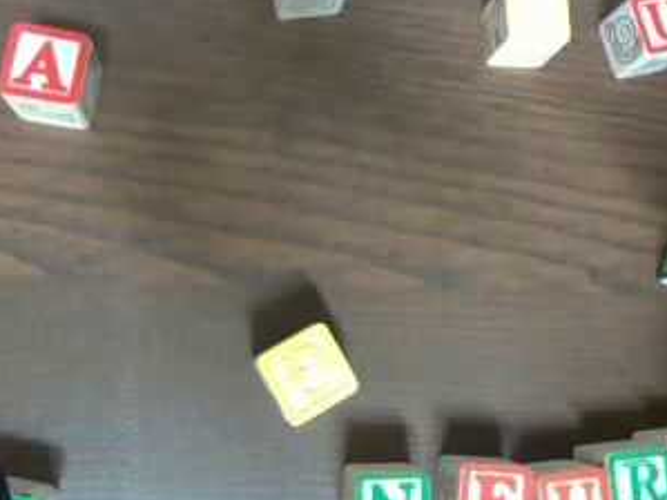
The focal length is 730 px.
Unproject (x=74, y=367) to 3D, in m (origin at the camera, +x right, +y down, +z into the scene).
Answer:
(-0.104, 0.047, 0.294)

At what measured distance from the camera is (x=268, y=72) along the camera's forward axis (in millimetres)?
326

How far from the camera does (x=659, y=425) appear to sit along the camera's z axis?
0.330 metres

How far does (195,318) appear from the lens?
30.5 cm

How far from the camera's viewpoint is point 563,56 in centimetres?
35.1

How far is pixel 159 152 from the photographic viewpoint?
31.3 centimetres

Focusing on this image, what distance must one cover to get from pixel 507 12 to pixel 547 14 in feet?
0.060

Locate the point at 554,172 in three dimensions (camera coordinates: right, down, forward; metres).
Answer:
(0.105, -0.037, 0.341)

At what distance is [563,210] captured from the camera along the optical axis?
33.9 centimetres

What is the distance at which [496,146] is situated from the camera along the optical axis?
33.8 centimetres

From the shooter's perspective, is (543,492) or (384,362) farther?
(384,362)

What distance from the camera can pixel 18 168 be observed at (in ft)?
0.993

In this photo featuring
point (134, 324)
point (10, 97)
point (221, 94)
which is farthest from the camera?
point (221, 94)

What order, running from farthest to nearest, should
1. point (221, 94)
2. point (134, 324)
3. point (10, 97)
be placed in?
point (221, 94), point (134, 324), point (10, 97)

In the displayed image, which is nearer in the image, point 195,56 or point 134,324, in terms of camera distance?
point 134,324

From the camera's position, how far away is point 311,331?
28.1cm

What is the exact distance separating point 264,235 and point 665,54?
20.2 cm

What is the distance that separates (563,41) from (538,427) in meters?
0.173

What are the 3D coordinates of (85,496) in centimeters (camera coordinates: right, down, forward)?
(-9.7, 9.7, 28.7)

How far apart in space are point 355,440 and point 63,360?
0.124m

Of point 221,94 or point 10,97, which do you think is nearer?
point 10,97

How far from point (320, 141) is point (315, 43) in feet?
0.153

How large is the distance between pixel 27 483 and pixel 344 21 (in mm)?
237
